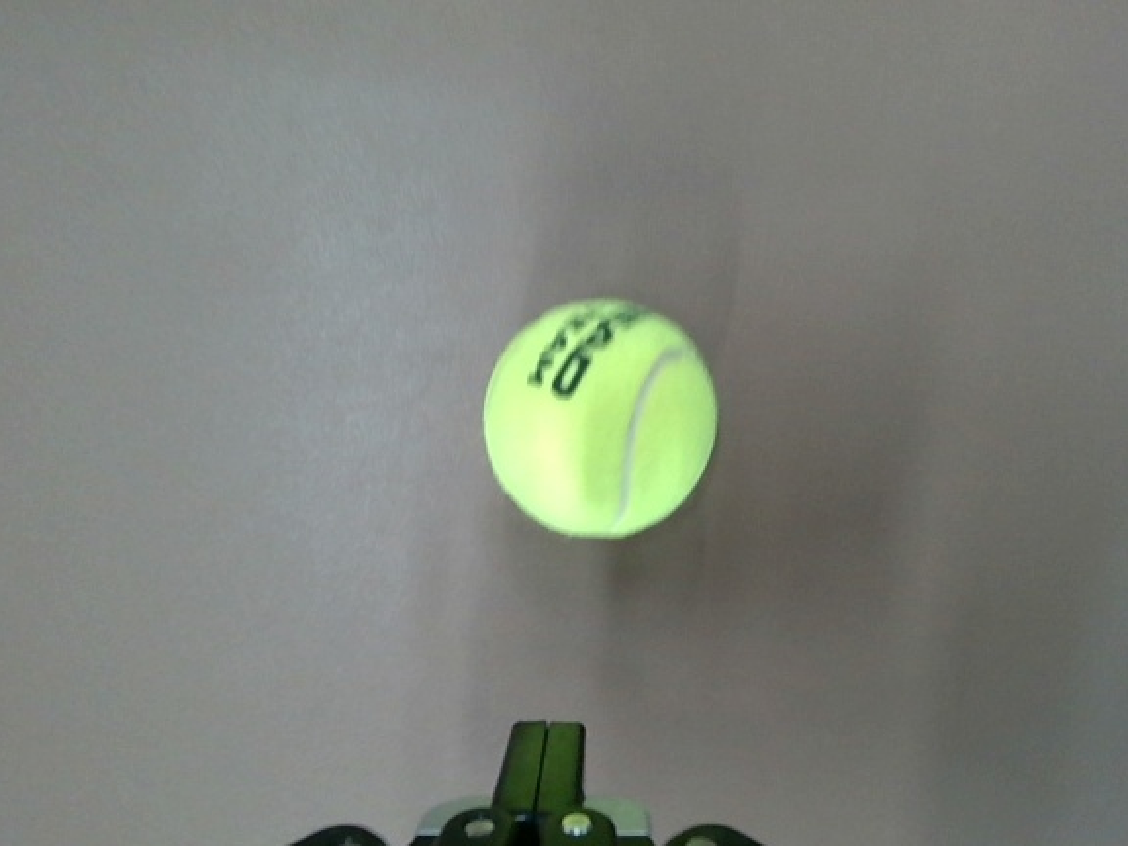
<question>In this image, is the tennis ball at (598, 406) narrower than 0.1 m? (yes/no)</question>
<answer>yes</answer>
